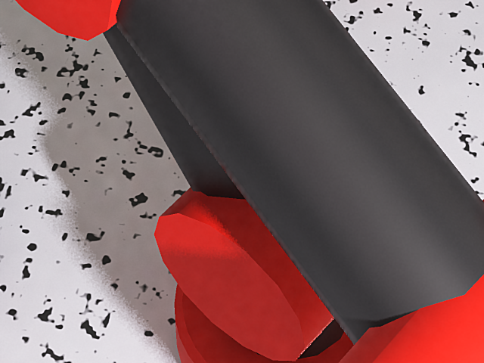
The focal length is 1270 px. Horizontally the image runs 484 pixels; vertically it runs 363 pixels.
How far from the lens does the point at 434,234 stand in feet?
1.329

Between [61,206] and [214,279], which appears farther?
[61,206]

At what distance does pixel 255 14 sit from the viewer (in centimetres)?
42.5

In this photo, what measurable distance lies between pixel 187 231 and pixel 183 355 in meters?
0.112

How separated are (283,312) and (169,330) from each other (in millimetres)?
144

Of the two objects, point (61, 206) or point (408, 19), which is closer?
point (61, 206)

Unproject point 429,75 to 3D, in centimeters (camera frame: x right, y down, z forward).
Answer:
(10.9, -6.2, 74.1)

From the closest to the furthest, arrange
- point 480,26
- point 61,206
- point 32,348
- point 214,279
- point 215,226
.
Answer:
point 215,226, point 214,279, point 32,348, point 61,206, point 480,26

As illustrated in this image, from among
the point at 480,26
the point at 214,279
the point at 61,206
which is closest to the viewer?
the point at 214,279

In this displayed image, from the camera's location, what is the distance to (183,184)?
0.696 m

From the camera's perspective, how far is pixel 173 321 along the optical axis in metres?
0.649

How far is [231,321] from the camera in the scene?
557mm

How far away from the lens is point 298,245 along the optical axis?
1.392 ft

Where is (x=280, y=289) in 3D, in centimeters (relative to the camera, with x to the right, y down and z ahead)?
(1.5, 4.2, 50.1)

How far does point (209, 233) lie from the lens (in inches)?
20.13

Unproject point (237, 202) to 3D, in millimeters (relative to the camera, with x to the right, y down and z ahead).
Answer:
(-2, 8, 513)

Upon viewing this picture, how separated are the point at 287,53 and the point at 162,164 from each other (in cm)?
28.9

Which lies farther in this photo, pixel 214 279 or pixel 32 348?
pixel 32 348

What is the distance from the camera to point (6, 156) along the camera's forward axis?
2.310 ft

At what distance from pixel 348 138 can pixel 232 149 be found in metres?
0.042

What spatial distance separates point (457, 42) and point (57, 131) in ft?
0.791

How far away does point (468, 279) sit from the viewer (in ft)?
1.316

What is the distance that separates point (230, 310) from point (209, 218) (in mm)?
58
